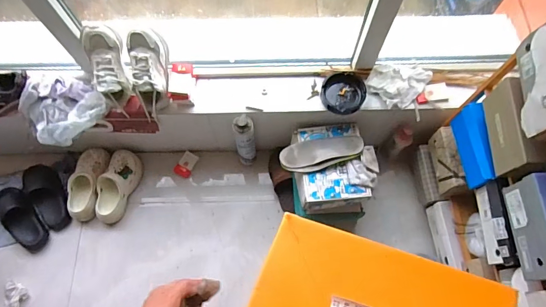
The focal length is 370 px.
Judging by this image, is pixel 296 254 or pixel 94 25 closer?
pixel 296 254

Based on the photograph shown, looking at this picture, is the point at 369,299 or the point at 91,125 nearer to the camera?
the point at 369,299

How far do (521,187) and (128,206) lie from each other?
1.215 meters

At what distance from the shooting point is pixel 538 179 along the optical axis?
0.751 m

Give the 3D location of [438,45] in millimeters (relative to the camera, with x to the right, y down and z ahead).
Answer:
(630, -413, 1419)

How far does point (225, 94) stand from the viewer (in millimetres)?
1190

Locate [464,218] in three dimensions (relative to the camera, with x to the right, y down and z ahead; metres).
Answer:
(0.580, 0.196, 1.128)

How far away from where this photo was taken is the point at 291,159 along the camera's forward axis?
1.190 m

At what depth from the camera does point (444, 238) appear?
119.5 centimetres

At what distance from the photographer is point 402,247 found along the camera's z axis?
1.282 metres

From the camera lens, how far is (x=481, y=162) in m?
0.952

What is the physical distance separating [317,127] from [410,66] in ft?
1.132

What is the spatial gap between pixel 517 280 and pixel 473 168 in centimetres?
28.9

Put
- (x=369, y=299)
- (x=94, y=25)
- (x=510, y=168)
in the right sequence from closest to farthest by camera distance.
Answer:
(x=369, y=299)
(x=510, y=168)
(x=94, y=25)

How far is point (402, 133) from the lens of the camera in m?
1.261

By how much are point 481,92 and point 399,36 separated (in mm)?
613

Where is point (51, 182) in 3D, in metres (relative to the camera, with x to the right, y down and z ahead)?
(-0.799, 0.106, 1.349)

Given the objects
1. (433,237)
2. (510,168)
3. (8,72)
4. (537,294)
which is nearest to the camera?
(537,294)

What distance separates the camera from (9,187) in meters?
1.338

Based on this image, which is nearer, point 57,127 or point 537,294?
point 537,294

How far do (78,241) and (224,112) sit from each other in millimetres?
697

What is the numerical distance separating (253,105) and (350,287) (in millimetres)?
794

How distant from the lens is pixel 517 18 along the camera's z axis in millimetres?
1344
